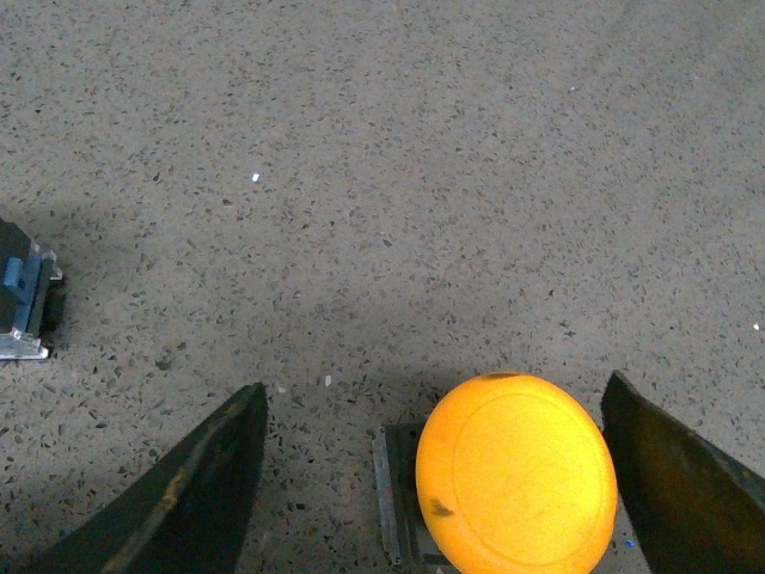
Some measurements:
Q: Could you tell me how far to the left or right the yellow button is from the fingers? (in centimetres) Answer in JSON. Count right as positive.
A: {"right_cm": 1.4}
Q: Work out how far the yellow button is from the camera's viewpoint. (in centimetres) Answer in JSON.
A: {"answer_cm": 8.1}
